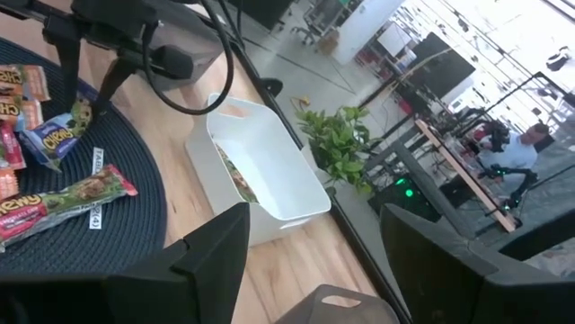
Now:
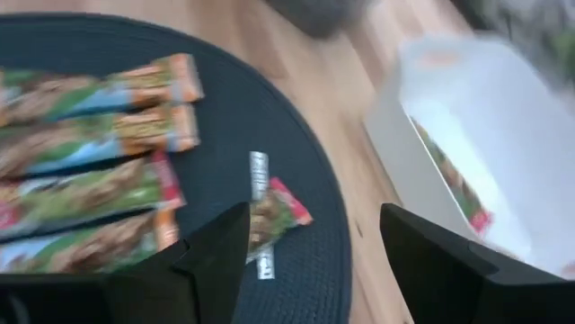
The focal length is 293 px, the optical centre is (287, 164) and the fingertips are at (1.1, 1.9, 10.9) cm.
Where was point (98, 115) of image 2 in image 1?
out of view
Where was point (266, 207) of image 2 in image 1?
[101, 176]
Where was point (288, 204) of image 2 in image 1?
[120, 181]
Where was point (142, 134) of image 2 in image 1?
out of view
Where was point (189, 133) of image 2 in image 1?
[35, 120]
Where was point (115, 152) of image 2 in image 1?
out of view
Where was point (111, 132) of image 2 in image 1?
out of view
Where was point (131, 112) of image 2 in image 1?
out of view
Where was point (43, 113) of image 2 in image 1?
out of view
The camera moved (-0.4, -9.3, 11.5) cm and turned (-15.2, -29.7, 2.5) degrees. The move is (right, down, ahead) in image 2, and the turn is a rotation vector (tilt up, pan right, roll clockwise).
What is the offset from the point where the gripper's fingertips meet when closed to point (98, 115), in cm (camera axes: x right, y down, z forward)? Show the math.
In image 1: out of view, so can't triangulate
Depth by eye ~ 20.0 cm
Right of the camera ~ -13.1 cm
Down from the camera ~ -3.4 cm
From the fingertips = (right, down, depth) - fingertips = (-13.1, -3.4, 20.0) - (1.1, 1.9, 10.9) = (-14.2, -5.3, 9.1) cm
Between the fingers? no
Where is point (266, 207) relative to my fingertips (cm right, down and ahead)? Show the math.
In image 1: (101, 176)
Lens distortion: small
With the camera's turn undone = (101, 176) rotated by (15.2, 29.7, -2.5) degrees = (271, 104)
Disparity in y = 104 - 207 = -103 px
Pixels from centre = 104 - 164 = -60 px
Depth = (focal length * move down - pixels from centre * move ahead) / disparity = (293 * (-9.3) - (-60) * 11.5) / (-103) = (-2724.9 - (-690)) / (-103) = -2034.9 / (-103) = 19.8 cm
Right of the camera = (x - centre x) * depth / focal length = (266 - 287) * 19.8 / 293 = -1.4 cm
Down from the camera = (y - centre y) * depth / focal length = (207 - 164) * 19.8 / 293 = 2.9 cm
From the fingertips = (right, down, depth) - fingertips = (-1.4, 2.9, 19.8) - (1.1, 1.9, 10.9) = (-2.5, 1.0, 8.9) cm
Between the fingers? no
